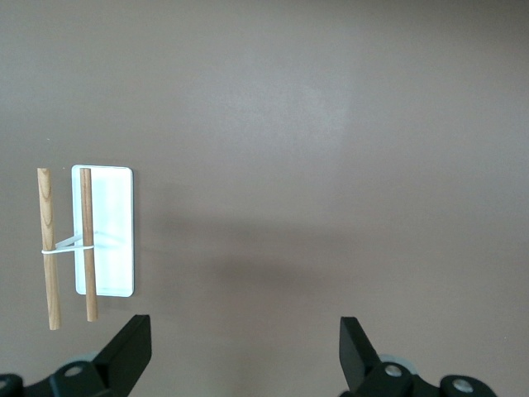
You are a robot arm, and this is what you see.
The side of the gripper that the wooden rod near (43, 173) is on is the left.
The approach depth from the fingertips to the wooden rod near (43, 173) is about 245 mm.
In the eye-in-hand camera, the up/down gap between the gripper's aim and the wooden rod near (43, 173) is 78 mm up.
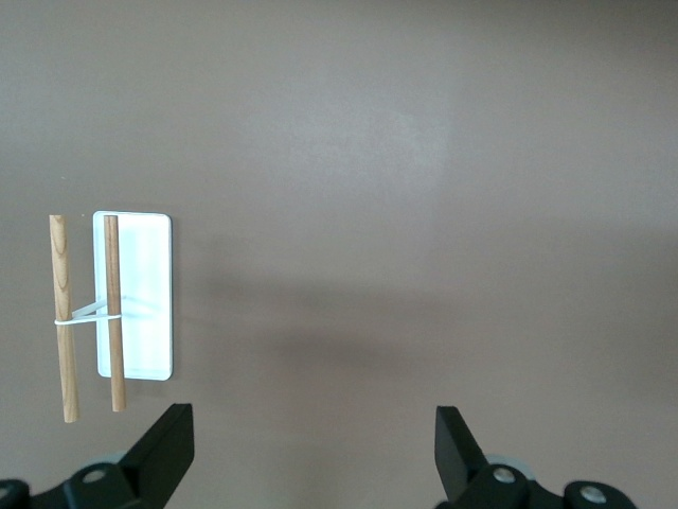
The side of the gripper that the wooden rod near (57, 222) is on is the left.
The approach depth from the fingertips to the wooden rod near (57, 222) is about 245 mm.
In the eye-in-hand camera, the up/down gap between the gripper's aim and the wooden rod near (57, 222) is 77 mm up.
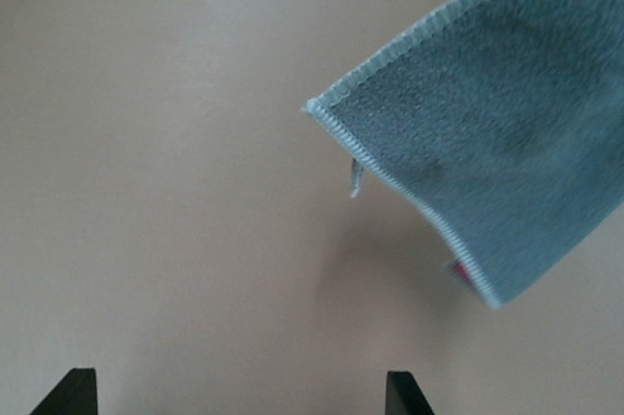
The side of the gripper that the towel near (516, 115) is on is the right.
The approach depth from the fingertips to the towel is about 58 mm.
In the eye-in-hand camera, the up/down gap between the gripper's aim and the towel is 93 mm up.
